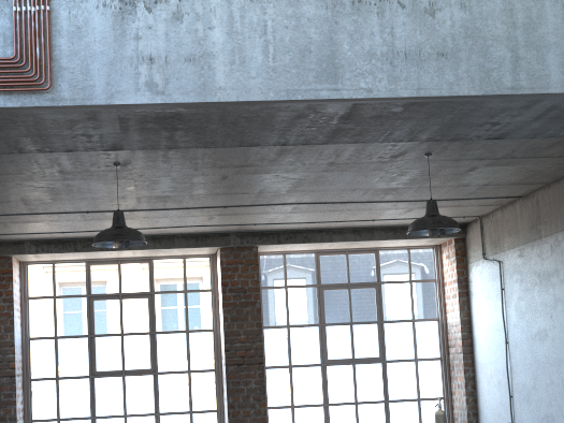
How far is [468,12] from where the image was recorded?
5.60 m

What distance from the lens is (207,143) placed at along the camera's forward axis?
625cm

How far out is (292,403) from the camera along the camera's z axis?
14102 millimetres

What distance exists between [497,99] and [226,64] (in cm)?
159

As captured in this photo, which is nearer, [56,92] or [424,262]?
[56,92]

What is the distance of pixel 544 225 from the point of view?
11241mm

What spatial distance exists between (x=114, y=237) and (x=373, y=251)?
22.5ft

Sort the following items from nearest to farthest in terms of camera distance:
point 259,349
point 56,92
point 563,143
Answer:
1. point 56,92
2. point 563,143
3. point 259,349

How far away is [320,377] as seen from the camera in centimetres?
1425

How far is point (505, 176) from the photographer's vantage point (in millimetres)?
10568

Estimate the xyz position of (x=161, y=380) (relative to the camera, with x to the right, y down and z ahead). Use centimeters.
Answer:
(-178, 251, 1394)

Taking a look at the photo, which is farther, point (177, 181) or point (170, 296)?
point (170, 296)

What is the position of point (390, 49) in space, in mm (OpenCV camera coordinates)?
(611, -911, 5497)

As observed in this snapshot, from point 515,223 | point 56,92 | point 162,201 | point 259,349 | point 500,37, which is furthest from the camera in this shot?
point 259,349

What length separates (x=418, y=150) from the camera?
29.6ft

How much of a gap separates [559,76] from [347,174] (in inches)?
175

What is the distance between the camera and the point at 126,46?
209 inches

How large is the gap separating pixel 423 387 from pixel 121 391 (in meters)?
4.55

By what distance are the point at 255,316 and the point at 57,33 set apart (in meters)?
8.63

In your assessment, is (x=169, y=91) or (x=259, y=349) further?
(x=259, y=349)

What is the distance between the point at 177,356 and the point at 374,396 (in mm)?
3026

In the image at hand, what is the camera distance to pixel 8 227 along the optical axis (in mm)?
11943

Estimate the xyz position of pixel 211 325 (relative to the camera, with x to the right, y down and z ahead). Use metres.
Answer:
(-1.06, 1.71, 14.17)
